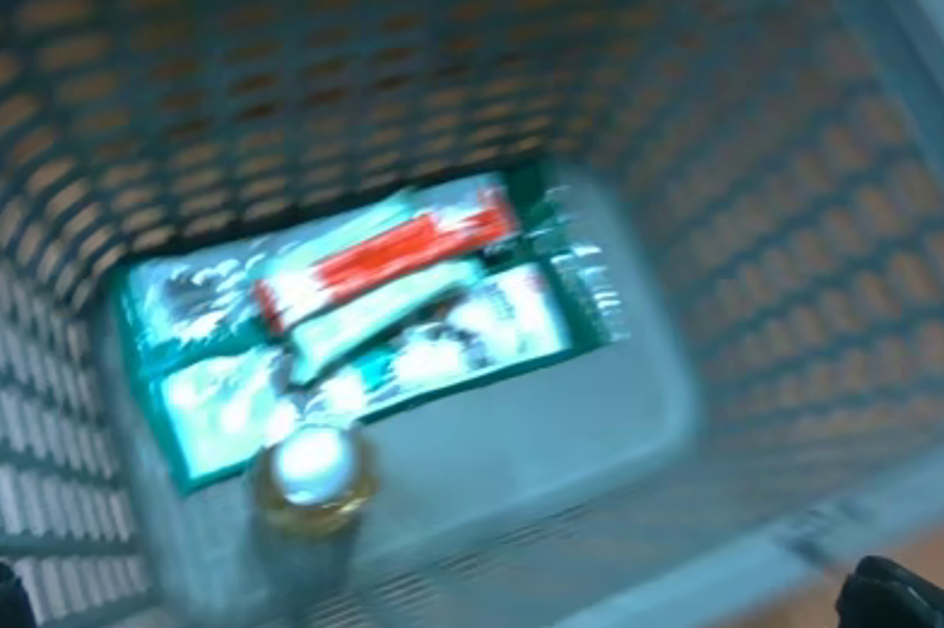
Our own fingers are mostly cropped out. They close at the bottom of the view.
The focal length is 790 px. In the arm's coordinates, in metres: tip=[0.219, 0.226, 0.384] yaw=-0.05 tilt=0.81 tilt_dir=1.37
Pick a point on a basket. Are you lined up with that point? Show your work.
Basket: pixel (49, 85)
Where the gripper would land if lowered straight down: (336, 605)
Offset right in the picture ≈ -0.130 m
Offset up in the picture ≈ 0.194 m
Picture right, in the arm's axes = (cos(yaw), sin(yaw)) = (cos(-0.05), sin(-0.05)) = (0.999, -0.050)
Picture up, in the arm's axes = (-sin(yaw), cos(yaw)) = (0.050, 0.999)
Move = offset right × picture right + offset up × picture up = -0.130 × (0.999, -0.050) + 0.194 × (0.050, 0.999) = (-0.120, 0.200) m
Goal = tip + move = (0.219, 0.226) + (-0.120, 0.200) = (0.099, 0.426) m
Distance to move = √((-0.120)² + 0.200²) = 0.233 m
Lined up (within 0.02 m)? 0.233 ≥ 0.02, so no
